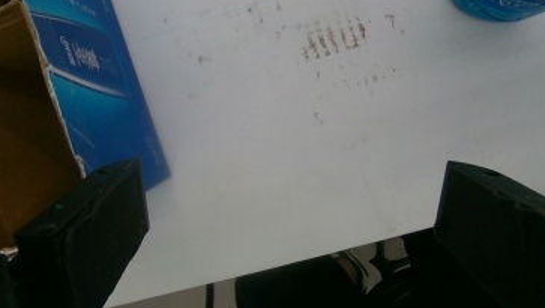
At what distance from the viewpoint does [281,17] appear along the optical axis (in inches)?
14.08

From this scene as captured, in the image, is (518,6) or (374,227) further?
(374,227)

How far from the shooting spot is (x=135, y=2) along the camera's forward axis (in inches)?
13.89

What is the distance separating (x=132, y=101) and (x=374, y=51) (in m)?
0.266

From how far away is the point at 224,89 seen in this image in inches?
14.44

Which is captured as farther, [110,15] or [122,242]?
[110,15]

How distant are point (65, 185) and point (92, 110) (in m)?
0.128

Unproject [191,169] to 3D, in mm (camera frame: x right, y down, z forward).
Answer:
(-95, 17, 378)

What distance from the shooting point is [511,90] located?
1.220 feet

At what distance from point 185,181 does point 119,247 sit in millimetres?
305

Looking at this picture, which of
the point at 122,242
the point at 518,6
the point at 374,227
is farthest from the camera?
the point at 374,227

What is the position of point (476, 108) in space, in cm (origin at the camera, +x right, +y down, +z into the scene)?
(22.9, -5.1, 37.4)

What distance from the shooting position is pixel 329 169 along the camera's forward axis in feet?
1.251

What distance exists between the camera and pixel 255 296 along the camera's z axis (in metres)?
0.489

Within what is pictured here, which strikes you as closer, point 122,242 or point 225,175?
point 122,242

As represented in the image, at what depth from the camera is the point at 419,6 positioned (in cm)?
35.9

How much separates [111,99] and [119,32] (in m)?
0.108

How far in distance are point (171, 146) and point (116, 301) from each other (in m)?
0.207

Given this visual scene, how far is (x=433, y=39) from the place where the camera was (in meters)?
0.363

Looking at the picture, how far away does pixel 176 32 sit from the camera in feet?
1.174

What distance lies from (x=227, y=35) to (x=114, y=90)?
5.42 inches

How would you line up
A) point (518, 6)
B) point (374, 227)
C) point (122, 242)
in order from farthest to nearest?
1. point (374, 227)
2. point (518, 6)
3. point (122, 242)

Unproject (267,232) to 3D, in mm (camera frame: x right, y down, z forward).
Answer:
(-6, 93, 390)
